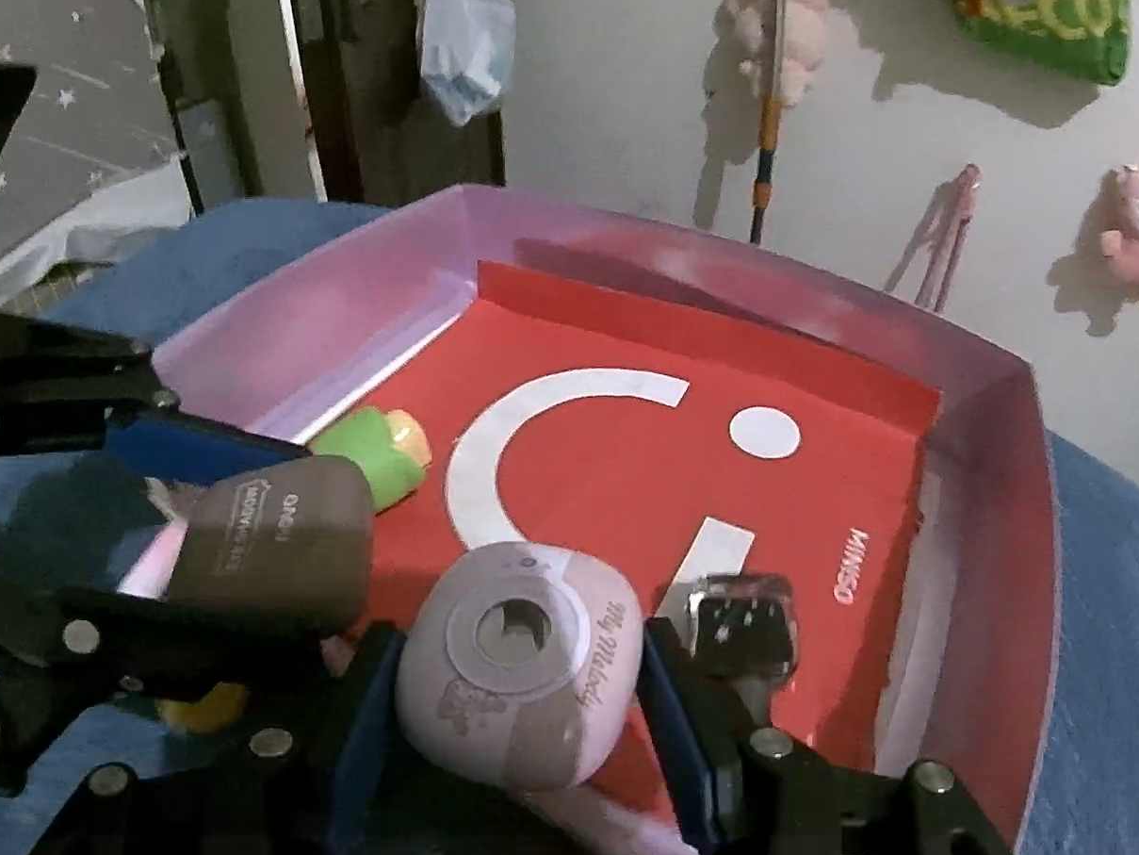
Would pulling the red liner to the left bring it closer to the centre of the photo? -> yes
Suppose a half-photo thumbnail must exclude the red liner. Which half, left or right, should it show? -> left
